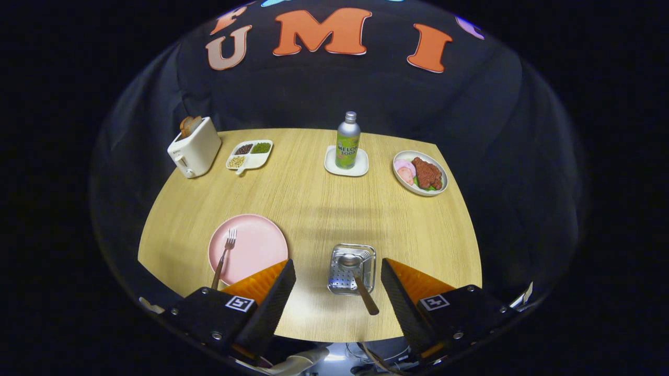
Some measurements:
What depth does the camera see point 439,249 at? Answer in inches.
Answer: around 13.7in
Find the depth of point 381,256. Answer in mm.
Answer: around 343mm
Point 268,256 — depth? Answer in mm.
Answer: around 328mm
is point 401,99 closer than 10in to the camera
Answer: no
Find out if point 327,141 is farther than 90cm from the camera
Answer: no
